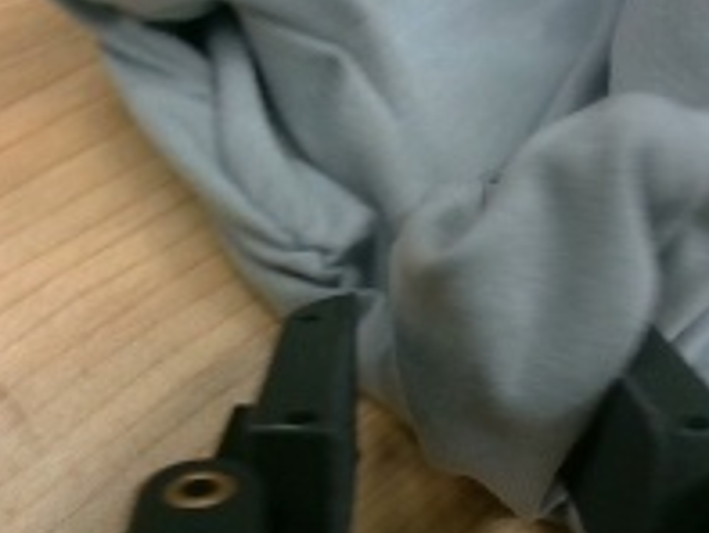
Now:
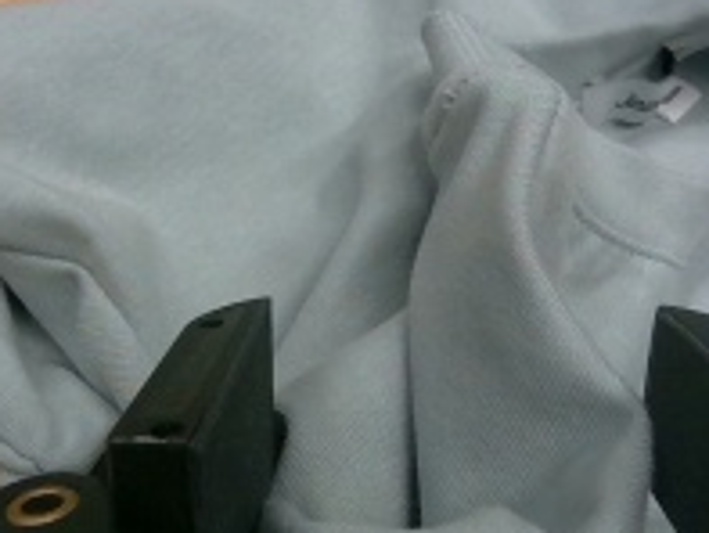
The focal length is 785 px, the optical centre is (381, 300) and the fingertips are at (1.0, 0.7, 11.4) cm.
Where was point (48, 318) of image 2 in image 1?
[293, 106]
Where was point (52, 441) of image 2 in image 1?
[309, 221]
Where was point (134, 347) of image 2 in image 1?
[398, 136]
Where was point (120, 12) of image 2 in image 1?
out of view
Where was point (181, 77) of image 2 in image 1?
out of view
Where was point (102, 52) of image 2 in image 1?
out of view
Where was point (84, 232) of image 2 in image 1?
[358, 11]
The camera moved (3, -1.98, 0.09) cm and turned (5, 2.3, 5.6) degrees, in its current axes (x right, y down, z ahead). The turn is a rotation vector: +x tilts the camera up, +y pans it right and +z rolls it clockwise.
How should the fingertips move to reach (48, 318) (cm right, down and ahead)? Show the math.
Match in image 1: (293, 106)
Lens distortion: small
Without the rotation = (293, 106) rotated by (-5, -2.3, -5.6) degrees = (248, 187)
Shift in x = 248 − 48 = 200 px
Pixels from centre = 248 − 381 = -133 px
Depth = (focal length × move right − pixels from centre × move ahead) ÷ shift = (785 × 3 − (-133) × 0.09) ÷ 200 = (2355 − (-11.97)) ÷ 200 = 2366.97 ÷ 200 = 11.8 cm
Right of the camera = (x − centre x) × depth ÷ focal length = (48 − 381) × 11.8 ÷ 785 = -5.0 cm
Down from the camera = (y − centre y) × depth ÷ focal length = (318 − 300) × 11.8 ÷ 785 = 0.3 cm
From the fingertips = (right, down, depth) − fingertips = (-5.0, 0.3, 11.8) − (1.0, 0.7, 11.4) = (-6.0, -0.4, 0.4) cm
Would the fingertips close on that exact spot? no
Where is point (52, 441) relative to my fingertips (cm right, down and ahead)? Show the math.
Match in image 1: (309, 221)
Lens distortion: small
Without the rotation = (309, 221) rotated by (-5, -2.3, -5.6) degrees = (273, 298)
Shift in x = 273 − 52 = 221 px
Pixels from centre = 273 − 381 = -108 px
Depth = (focal length × move right − pixels from centre × move ahead) ÷ shift = (785 × 3 − (-108) × 0.09) ÷ 221 = (2355 − (-9.72)) ÷ 221 = 2364.72 ÷ 221 = 10.7 cm
Right of the camera = (x − centre x) × depth ÷ focal length = (52 − 381) × 10.7 ÷ 785 = -4.5 cm
Down from the camera = (y − centre y) × depth ÷ focal length = (441 − 300) × 10.7 ÷ 785 = 1.9 cm
From the fingertips = (right, down, depth) − fingertips = (-4.5, 1.9, 10.7) − (1.0, 0.7, 11.4) = (-5.5, 1.2, -0.7) cm
Would the fingertips close on that exact spot? no
